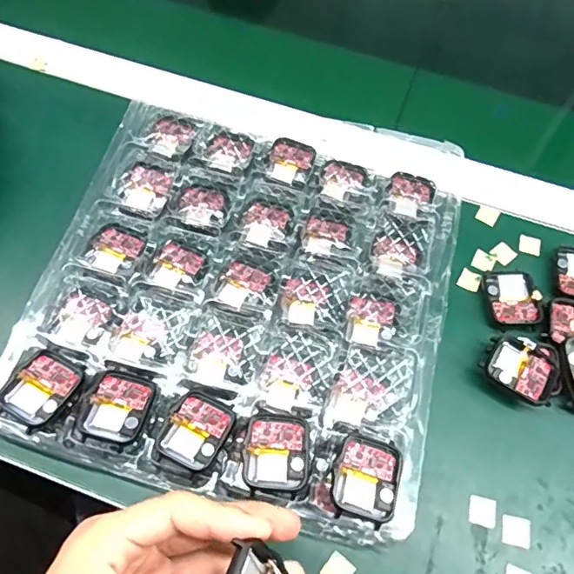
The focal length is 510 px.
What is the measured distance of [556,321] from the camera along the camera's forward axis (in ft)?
1.186

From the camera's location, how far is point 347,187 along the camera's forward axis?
0.396 metres

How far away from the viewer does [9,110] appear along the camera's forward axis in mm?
431

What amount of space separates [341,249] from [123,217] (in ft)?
0.536

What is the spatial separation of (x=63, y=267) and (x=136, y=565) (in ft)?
0.673

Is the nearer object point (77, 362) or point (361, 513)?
point (361, 513)

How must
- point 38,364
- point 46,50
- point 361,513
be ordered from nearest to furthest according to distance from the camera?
point 361,513
point 38,364
point 46,50

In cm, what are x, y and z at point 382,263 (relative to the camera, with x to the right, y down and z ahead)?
(6.8, -1.7, 36.6)

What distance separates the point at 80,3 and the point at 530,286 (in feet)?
1.695

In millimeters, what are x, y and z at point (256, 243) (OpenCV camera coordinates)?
(-23, -32, 373)

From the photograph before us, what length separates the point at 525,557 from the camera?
0.303 meters

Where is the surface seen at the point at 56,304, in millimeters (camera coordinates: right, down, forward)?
(-157, 12, 346)

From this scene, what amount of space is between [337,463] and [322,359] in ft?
0.221

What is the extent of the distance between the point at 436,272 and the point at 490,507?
0.506ft

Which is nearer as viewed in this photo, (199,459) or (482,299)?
(199,459)

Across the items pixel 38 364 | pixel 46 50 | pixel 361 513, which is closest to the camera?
pixel 361 513

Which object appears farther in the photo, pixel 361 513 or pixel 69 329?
pixel 69 329

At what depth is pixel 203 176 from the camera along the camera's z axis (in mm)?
398

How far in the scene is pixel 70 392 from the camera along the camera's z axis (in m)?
0.311

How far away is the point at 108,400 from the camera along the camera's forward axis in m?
0.310

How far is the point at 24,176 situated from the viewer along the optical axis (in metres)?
0.411

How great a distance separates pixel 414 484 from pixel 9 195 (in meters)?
0.363

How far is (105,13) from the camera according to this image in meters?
0.537
